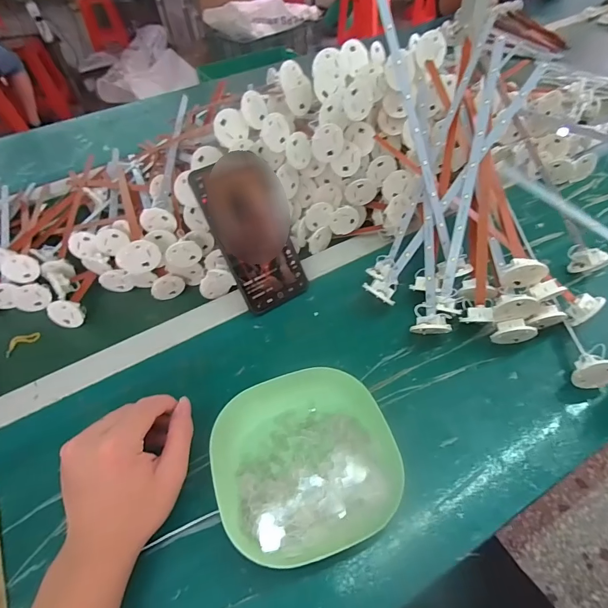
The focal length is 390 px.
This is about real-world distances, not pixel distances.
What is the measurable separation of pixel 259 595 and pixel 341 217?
0.390 metres

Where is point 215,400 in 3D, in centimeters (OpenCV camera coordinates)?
(-8.5, 9.3, 37.2)

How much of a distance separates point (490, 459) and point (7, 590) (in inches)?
14.93

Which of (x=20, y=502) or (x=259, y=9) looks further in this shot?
(x=259, y=9)

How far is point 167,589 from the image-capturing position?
277 millimetres

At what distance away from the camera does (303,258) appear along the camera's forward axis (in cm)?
49.9

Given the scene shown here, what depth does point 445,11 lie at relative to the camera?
1.282 metres

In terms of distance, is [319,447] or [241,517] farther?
[319,447]

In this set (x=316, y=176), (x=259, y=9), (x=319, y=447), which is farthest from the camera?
(x=259, y=9)

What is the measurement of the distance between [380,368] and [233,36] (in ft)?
8.326

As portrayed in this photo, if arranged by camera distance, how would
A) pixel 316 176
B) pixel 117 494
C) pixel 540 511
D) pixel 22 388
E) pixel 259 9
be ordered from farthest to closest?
pixel 259 9, pixel 540 511, pixel 316 176, pixel 22 388, pixel 117 494

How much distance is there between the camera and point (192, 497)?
0.315 metres

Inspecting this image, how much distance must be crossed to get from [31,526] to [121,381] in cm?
13.8

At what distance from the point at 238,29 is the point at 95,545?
102.14 inches

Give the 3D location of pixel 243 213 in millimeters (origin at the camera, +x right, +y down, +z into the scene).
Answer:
(-65, -97, 412)

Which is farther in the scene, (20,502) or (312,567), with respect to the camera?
(20,502)

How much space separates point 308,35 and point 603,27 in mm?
1810

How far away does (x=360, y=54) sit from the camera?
444 millimetres

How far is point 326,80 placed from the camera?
41.4 cm

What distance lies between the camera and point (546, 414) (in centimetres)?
34.4

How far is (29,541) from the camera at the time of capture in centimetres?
30.5

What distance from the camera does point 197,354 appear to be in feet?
1.394

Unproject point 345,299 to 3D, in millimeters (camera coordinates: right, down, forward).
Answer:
(47, -5, 440)
